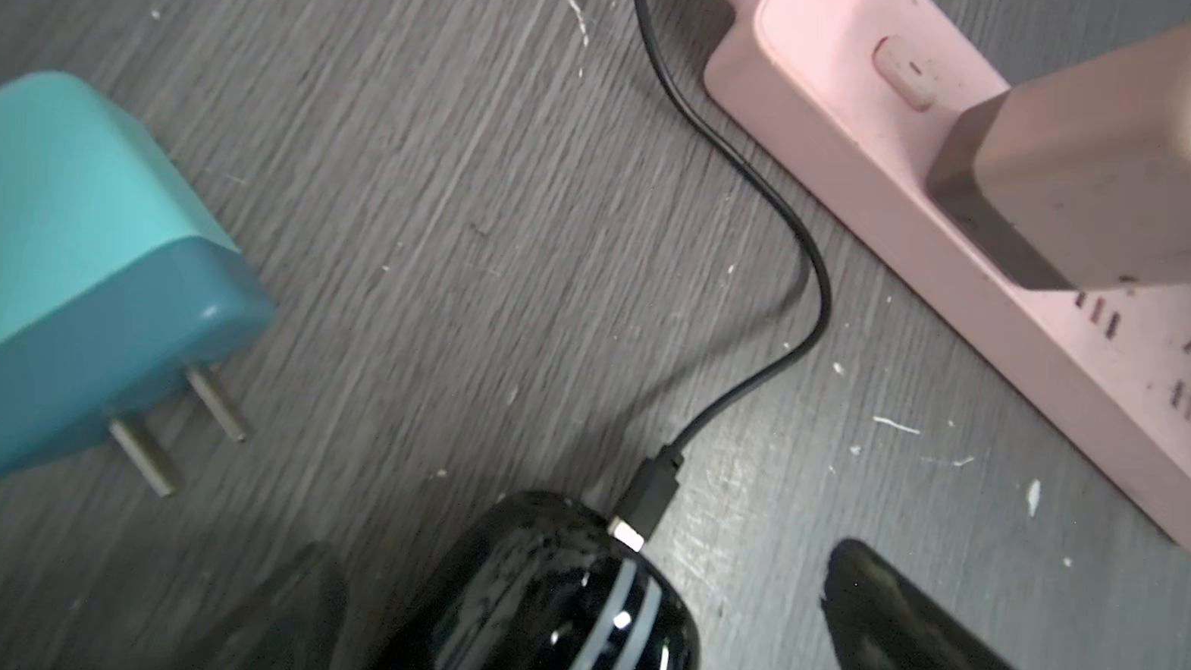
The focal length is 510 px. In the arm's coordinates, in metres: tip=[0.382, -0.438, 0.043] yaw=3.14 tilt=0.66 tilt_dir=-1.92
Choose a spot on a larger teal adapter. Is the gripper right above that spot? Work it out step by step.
Larger teal adapter: at (48, 286)
Spot straight below the gripper: (575, 571)
Offset right in the picture ≈ -0.080 m
Offset up in the picture ≈ 0.047 m
Picture right, in the arm's axes = (cos(yaw), sin(yaw)) = (cos(3.14), sin(3.14)) = (-1.000, 0.002)
Picture up, in the arm's axes = (-sin(yaw), cos(yaw)) = (-0.002, -1.000)
Move = offset right * picture right + offset up * picture up = -0.080 * (-1.000, 0.002) + 0.047 * (-0.002, -1.000) = (0.080, -0.047) m
New position = tip + move = (0.382, -0.438) + (0.080, -0.047) = (0.462, -0.485) m
Length of the move = sqrt(0.080^2 + (-0.047)^2) = 0.093 m
Lined up (within 0.02 m)? 0.093 >= 0.02, so no
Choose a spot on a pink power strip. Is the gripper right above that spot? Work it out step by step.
Pink power strip: at (846, 70)
Spot straight below the gripper: (575, 571)
Offset right in the picture ≈ 0.064 m
Offset up in the picture ≈ 0.099 m
Picture right, in the arm's axes = (cos(yaw), sin(yaw)) = (cos(3.14), sin(3.14)) = (-1.000, 0.002)
Picture up, in the arm's axes = (-sin(yaw), cos(yaw)) = (-0.002, -1.000)
Move = offset right * picture right + offset up * picture up = 0.064 * (-1.000, 0.002) + 0.099 * (-0.002, -1.000) = (-0.064, -0.099) m
New position = tip + move = (0.382, -0.438) + (-0.064, -0.099) = (0.318, -0.537) m
Length of the move = sqrt((-0.064)^2 + (-0.099)^2) = 0.118 m
Lined up (within 0.02 m)? 0.118 >= 0.02, so no
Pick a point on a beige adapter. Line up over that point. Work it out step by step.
Beige adapter: at (1114, 175)
Spot straight below the gripper: (575, 571)
Offset right in the picture ≈ 0.091 m
Offset up in the picture ≈ 0.067 m
Picture right, in the arm's axes = (cos(yaw), sin(yaw)) = (cos(3.14), sin(3.14)) = (-1.000, 0.002)
Picture up, in the arm's axes = (-sin(yaw), cos(yaw)) = (-0.002, -1.000)
Move = offset right * picture right + offset up * picture up = 0.091 * (-1.000, 0.002) + 0.067 * (-0.002, -1.000) = (-0.091, -0.067) m
New position = tip + move = (0.382, -0.438) + (-0.091, -0.067) = (0.291, -0.505) m
Length of the move = sqrt((-0.091)^2 + (-0.067)^2) = 0.113 m
Lined up already (within 0.02 m)? 0.113 >= 0.02, so no
